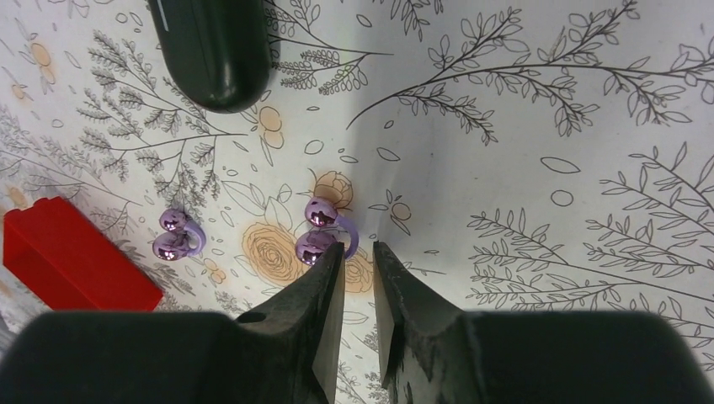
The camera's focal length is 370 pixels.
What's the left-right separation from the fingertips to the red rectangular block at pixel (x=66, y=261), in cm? left by 18.1 cm
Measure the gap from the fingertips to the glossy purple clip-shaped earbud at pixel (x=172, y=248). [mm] about 111 mm
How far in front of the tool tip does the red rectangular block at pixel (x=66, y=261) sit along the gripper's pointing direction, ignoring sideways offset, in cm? about 3.5 cm
